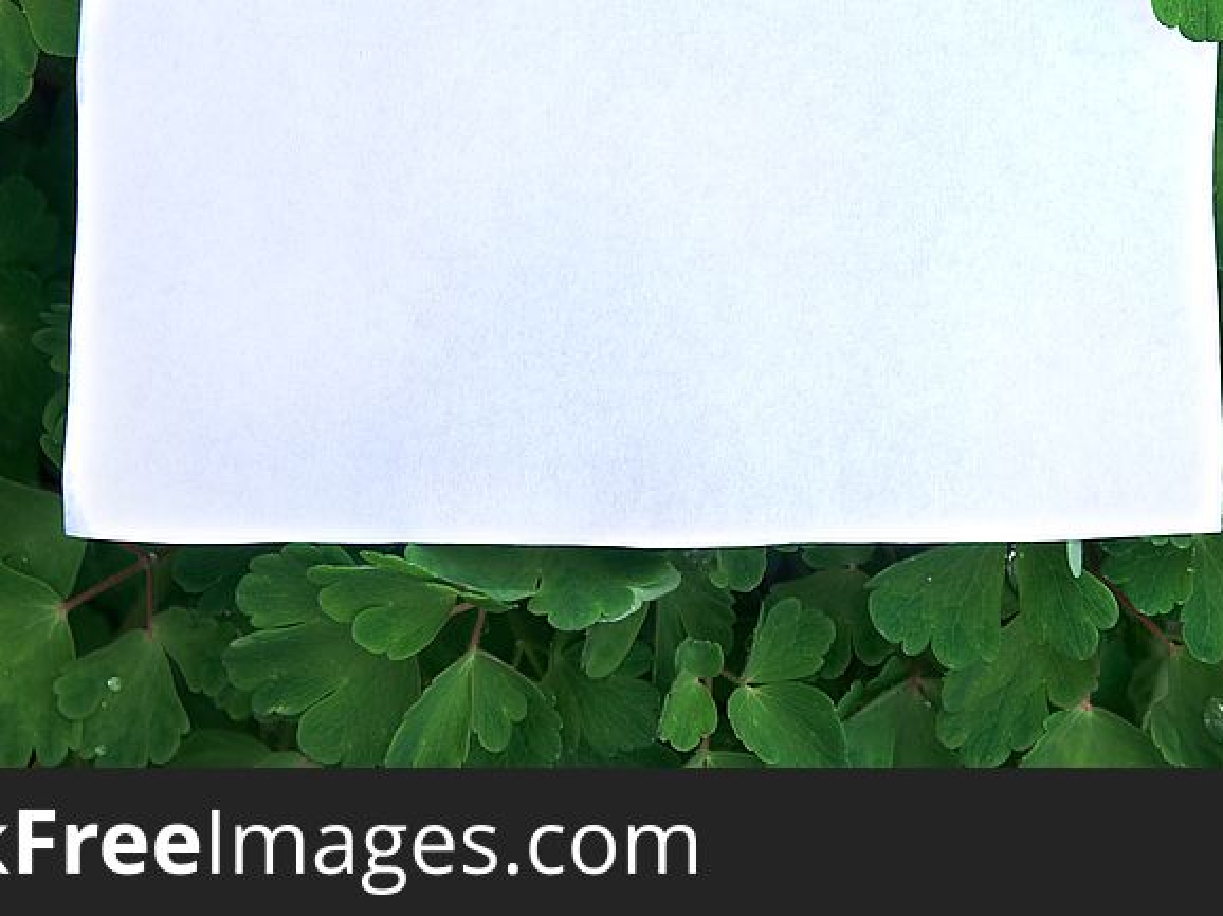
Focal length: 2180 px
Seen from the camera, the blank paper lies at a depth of 28.3 cm.
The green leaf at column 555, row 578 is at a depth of 28.3 cm.
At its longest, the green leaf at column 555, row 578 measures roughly 3.4 cm.
